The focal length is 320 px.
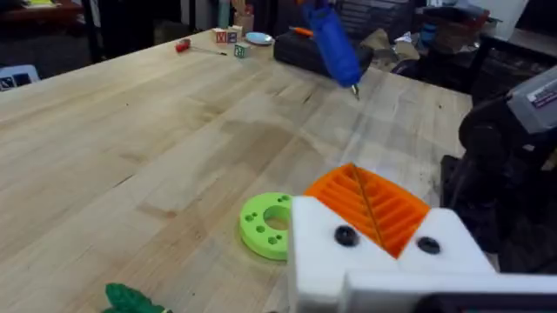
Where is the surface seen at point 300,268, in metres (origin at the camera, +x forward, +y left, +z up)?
(0.098, -0.008, -0.034)

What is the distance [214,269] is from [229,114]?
0.326 m

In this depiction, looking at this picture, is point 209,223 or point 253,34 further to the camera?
point 253,34

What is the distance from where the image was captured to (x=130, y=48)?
2389 mm

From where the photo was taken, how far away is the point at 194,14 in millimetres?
2797

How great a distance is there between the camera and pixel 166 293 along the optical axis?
11.58 inches

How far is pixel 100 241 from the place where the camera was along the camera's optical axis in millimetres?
328

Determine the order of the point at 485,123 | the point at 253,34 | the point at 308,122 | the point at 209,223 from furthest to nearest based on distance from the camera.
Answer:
1. the point at 253,34
2. the point at 308,122
3. the point at 485,123
4. the point at 209,223

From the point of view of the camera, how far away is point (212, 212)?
1.258 ft

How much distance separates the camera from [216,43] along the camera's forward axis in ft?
2.930

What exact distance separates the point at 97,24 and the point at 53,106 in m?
2.570

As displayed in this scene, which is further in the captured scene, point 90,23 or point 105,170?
point 90,23

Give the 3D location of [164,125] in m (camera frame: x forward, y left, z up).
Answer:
(0.520, 0.184, 0.056)

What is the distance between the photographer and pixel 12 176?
1.254 feet

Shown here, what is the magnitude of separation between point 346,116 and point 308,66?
0.757 feet

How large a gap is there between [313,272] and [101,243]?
30.4cm

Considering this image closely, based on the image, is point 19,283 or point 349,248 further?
point 19,283

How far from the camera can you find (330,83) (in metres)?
0.776

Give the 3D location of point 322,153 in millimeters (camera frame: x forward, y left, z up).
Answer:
(526, -77, 11)

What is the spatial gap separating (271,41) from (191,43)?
23.5cm

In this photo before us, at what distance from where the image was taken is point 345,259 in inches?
3.98

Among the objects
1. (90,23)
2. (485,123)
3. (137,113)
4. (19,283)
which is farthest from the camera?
(90,23)

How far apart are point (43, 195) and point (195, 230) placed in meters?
0.182
